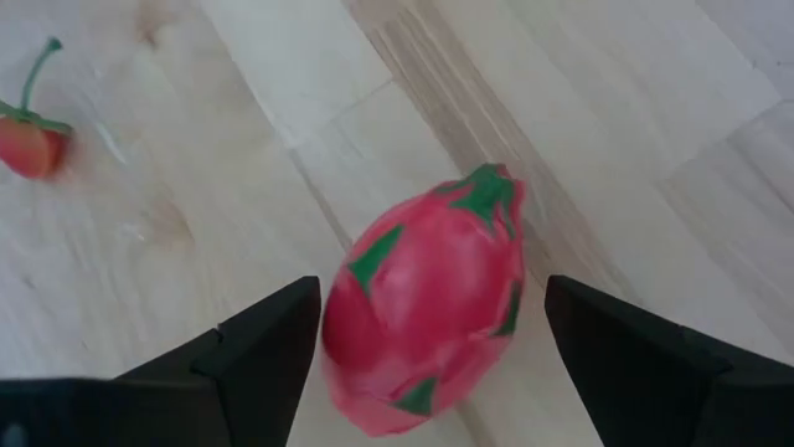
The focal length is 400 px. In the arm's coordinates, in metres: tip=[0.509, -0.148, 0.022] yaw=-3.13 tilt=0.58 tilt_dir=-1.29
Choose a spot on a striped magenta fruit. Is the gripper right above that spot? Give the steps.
Striped magenta fruit: pixel (419, 317)
Going straight down, the gripper lands at: (437, 297)
Gap right in the image ≈ -0.002 m
Gap up in the image ≈ -0.005 m
Image right, in the arm's axes = (cos(yaw), sin(yaw)) = (cos(-3.13), sin(-3.13)) = (-1.000, -0.012)
Image up, in the arm's axes = (-sin(yaw), cos(yaw)) = (0.012, -1.000)
Move = gap right × image right + gap up × image up = -0.002 × (-1.000, -0.012) + (-0.005) × (0.012, -1.000) = (0.002, 0.005) m
New position = tip + move = (0.509, -0.148) + (0.002, 0.005) = (0.511, -0.143) m
Distance to move = √(0.002² + 0.005²) = 0.005 m
Lined up (within 0.02 m)? 0.005 < 0.02, so yes
